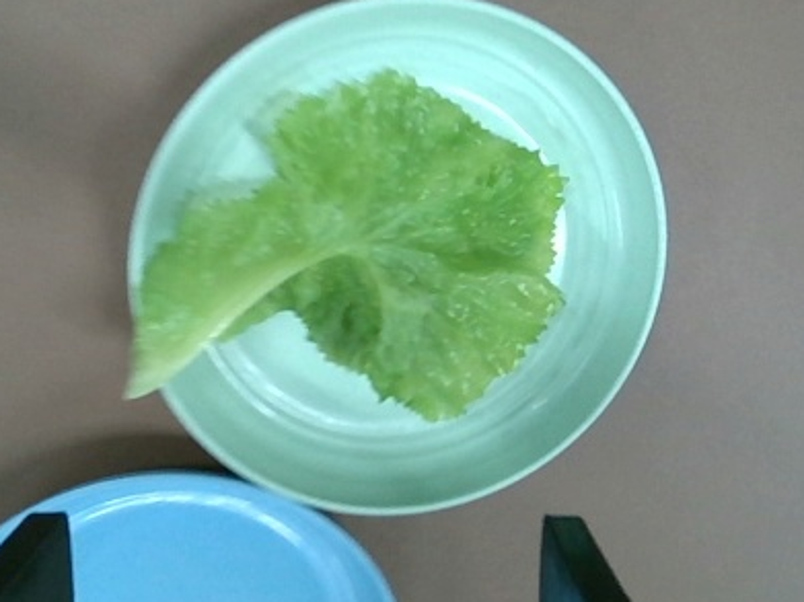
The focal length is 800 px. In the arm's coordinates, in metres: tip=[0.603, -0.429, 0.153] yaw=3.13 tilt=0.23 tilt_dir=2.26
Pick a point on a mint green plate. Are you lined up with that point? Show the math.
Mint green plate: pixel (297, 424)
Going straight down, the gripper lands at: (269, 320)
Gap right in the picture ≈ 0.010 m
Gap up in the picture ≈ -0.045 m
Picture right, in the arm's axes = (cos(yaw), sin(yaw)) = (cos(3.13), sin(3.13)) = (-1.000, 0.012)
Picture up, in the arm's axes = (-sin(yaw), cos(yaw)) = (-0.012, -1.000)
Move = gap right × picture right + gap up × picture up = 0.010 × (-1.000, 0.012) + (-0.045) × (-0.012, -1.000) = (-0.009, 0.045) m
Goal = tip + move = (0.603, -0.429) + (-0.009, 0.045) = (0.594, -0.384) m
Length of the move = √((-0.009)² + 0.045²) = 0.046 m
Lined up (within 0.02 m)? 0.046 ≥ 0.02, so no
